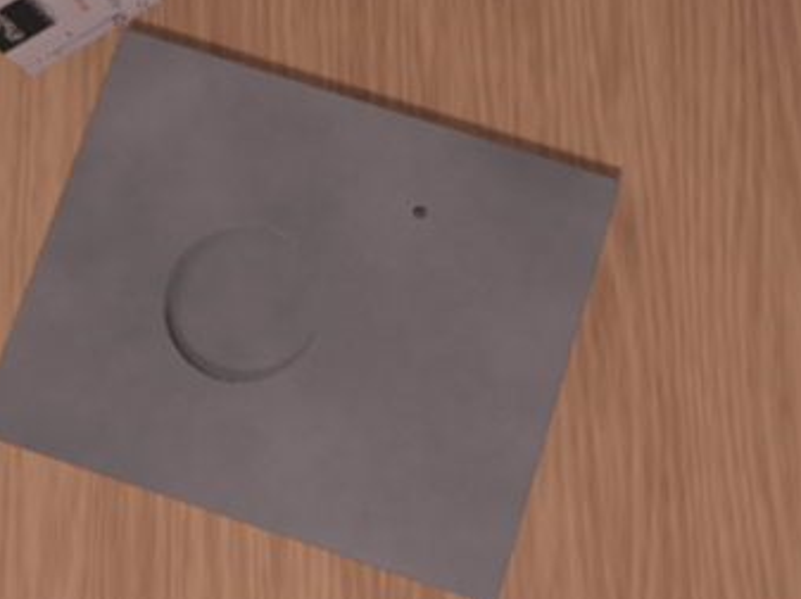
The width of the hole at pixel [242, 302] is 5 cm.
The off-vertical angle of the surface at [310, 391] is 90°.
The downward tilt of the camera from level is 86°.
